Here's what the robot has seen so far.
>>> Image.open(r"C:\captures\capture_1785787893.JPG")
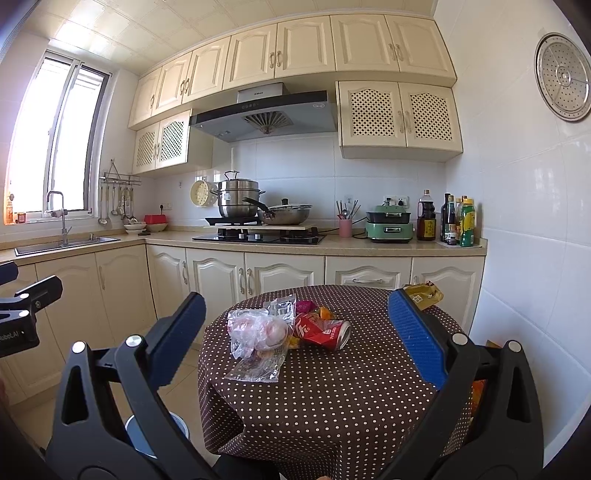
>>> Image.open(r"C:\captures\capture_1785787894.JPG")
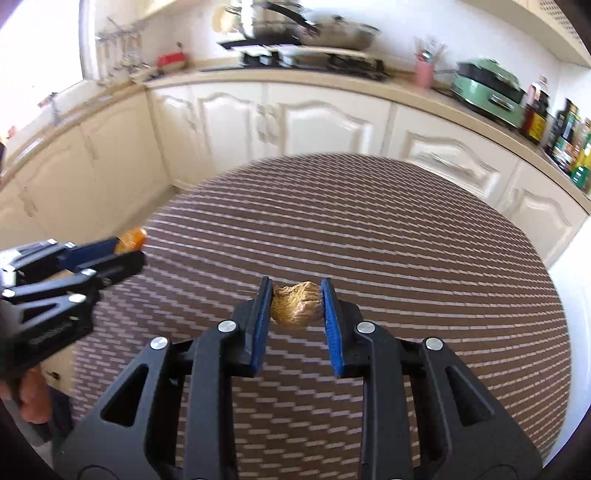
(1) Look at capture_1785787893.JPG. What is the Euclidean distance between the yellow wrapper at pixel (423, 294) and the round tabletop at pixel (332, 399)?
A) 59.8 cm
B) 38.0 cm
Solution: B
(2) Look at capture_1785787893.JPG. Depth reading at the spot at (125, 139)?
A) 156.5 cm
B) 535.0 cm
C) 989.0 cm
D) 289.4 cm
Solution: A
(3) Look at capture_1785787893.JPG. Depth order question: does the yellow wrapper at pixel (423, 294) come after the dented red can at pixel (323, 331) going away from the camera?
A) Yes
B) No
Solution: A
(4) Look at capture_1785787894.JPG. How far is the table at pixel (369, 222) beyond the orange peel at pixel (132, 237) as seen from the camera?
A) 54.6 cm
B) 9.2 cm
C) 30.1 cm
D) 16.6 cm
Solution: B
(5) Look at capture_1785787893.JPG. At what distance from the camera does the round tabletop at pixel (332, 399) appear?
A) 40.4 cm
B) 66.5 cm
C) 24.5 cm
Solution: C
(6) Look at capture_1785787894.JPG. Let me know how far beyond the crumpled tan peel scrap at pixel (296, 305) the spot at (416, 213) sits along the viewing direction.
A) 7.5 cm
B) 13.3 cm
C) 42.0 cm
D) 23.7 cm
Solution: B
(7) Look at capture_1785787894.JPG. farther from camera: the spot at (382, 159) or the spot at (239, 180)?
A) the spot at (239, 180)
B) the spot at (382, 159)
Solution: B
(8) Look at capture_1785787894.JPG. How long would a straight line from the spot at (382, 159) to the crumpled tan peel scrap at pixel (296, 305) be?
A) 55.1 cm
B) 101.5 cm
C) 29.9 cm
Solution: C
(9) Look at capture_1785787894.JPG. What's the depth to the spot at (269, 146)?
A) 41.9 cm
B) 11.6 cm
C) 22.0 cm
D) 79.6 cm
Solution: D
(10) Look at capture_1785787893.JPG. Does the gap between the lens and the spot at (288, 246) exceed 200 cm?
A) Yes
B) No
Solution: B
